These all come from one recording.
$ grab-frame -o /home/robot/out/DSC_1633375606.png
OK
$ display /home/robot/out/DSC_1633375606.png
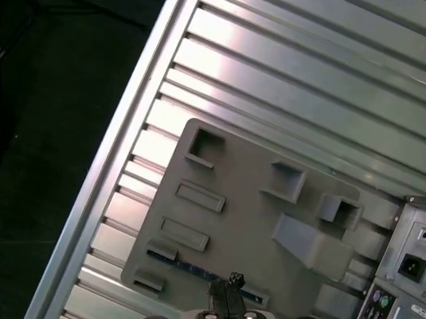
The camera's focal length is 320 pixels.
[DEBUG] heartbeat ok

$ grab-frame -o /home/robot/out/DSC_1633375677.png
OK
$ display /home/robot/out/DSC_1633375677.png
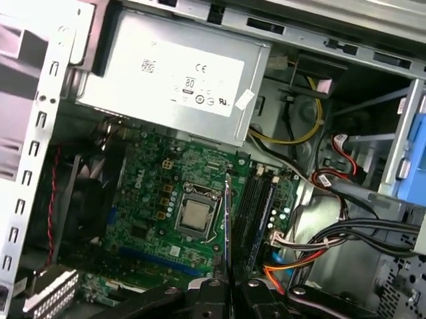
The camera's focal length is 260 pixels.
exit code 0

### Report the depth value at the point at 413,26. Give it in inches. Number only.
6.6

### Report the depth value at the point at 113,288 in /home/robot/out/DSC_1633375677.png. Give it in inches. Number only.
13.9

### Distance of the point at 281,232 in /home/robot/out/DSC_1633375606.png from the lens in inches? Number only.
13.4

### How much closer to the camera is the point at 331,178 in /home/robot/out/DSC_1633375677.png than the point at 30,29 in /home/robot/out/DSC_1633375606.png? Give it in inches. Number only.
36.3

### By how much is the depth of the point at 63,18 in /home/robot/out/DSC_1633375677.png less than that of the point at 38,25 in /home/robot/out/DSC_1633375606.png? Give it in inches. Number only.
40.6

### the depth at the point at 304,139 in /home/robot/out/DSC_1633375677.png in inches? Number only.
11.8

